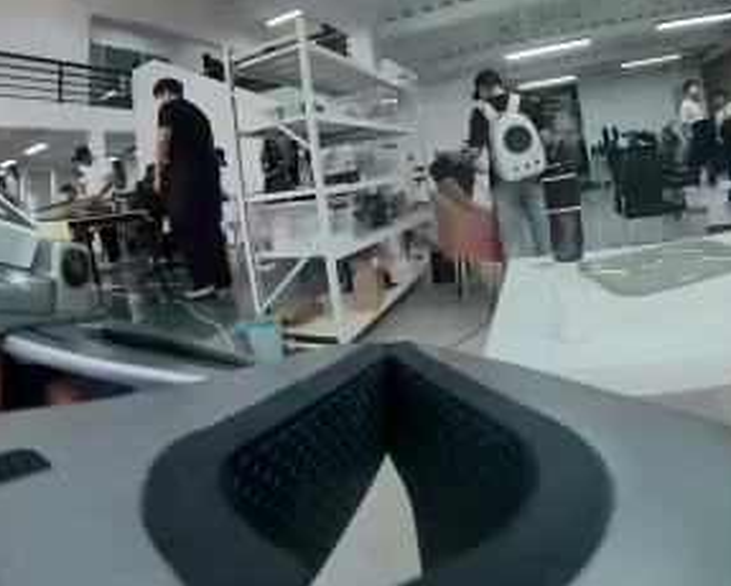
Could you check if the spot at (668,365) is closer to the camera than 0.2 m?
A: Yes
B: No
B
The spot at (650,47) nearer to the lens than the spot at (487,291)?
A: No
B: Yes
A
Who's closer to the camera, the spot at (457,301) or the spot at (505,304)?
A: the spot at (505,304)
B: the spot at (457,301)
A
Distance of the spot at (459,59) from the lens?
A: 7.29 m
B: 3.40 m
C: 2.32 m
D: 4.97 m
D
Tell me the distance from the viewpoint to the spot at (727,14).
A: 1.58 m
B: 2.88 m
B
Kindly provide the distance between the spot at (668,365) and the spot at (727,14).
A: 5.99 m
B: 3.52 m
A
